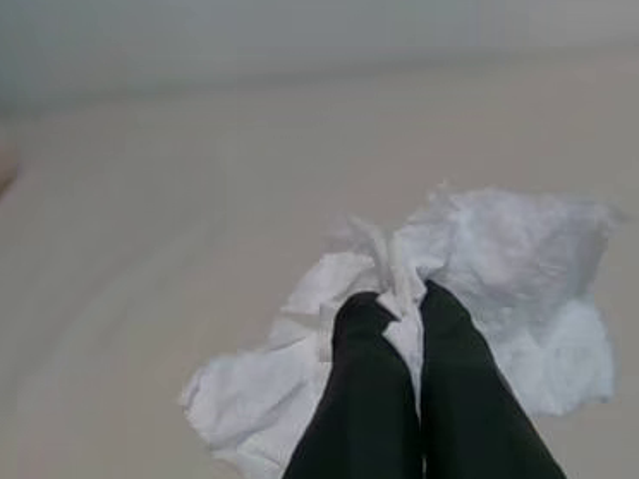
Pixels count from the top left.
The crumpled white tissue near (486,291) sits 11 cm from the camera.
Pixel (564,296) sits 12 cm from the camera.
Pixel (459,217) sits 12 cm from the camera.
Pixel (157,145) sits 91 cm from the camera.
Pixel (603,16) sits 87 cm from the camera.
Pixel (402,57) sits 94 cm from the camera.
